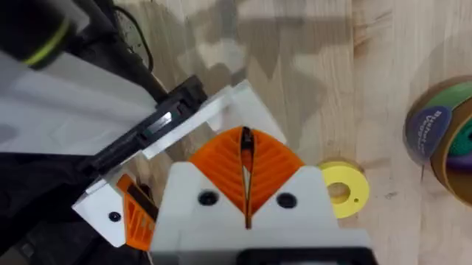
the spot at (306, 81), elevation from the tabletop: 0.0 cm
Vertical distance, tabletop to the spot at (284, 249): 29.8 cm
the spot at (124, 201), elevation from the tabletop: 17.9 cm
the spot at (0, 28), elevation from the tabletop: 29.2 cm
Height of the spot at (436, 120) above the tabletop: 6.5 cm
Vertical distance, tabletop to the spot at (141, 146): 19.4 cm
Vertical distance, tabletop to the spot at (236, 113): 17.7 cm
